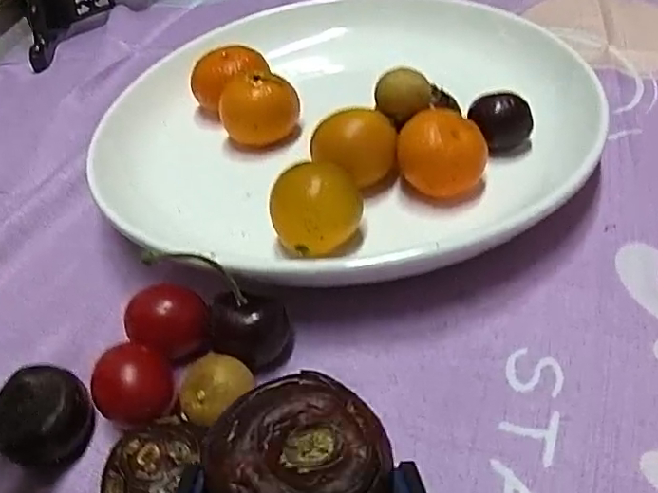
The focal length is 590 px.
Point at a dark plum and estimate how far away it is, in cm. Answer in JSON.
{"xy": [42, 415], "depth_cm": 19.1}
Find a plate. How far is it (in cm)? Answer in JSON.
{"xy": [171, 187], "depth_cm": 28.0}
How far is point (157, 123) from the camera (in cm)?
31.2
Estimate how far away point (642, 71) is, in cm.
29.2
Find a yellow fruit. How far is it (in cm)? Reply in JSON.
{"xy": [215, 387], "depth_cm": 18.4}
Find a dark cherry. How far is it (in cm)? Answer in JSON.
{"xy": [251, 328], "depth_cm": 19.8}
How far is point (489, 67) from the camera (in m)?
0.30
